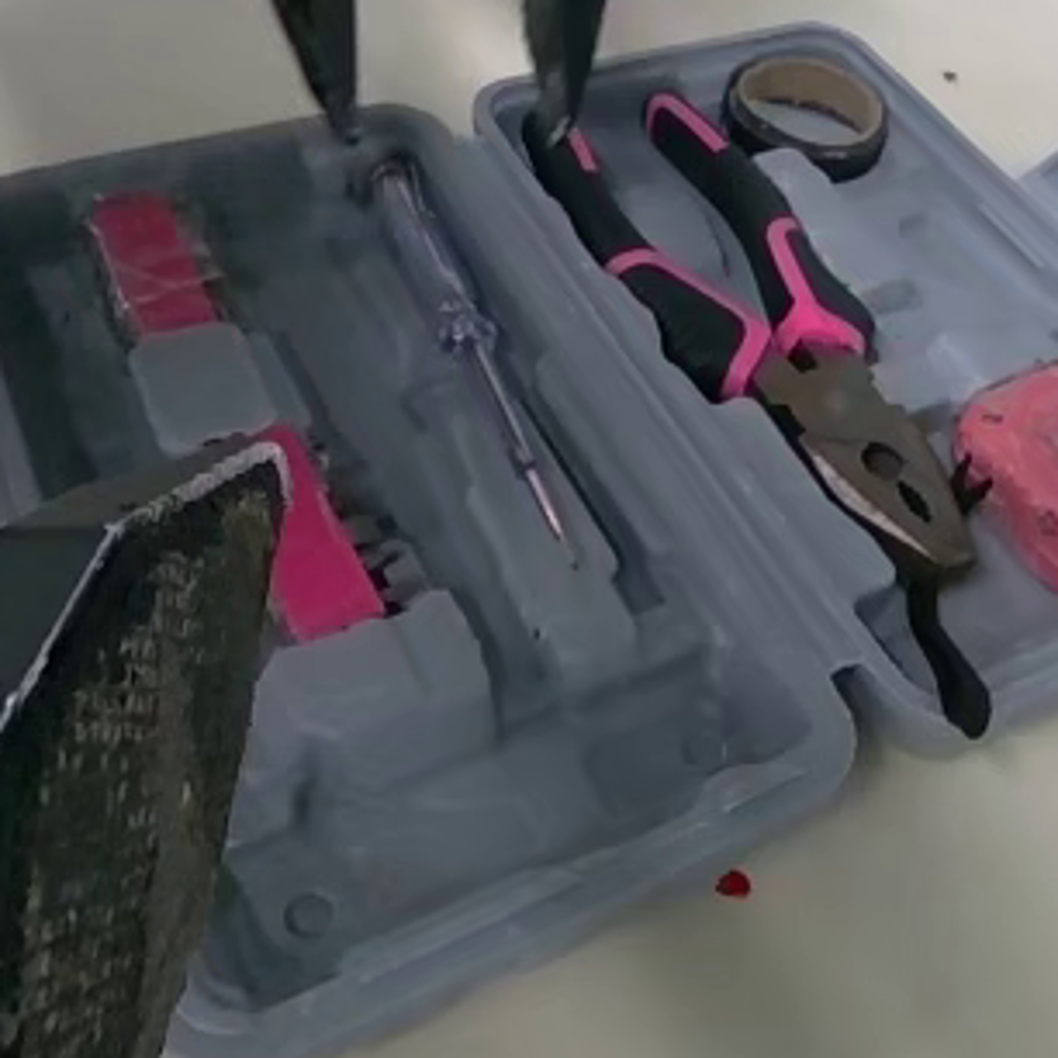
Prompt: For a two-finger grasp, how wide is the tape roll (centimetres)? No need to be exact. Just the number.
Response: 4

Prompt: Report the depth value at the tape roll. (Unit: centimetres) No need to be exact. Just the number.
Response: 36

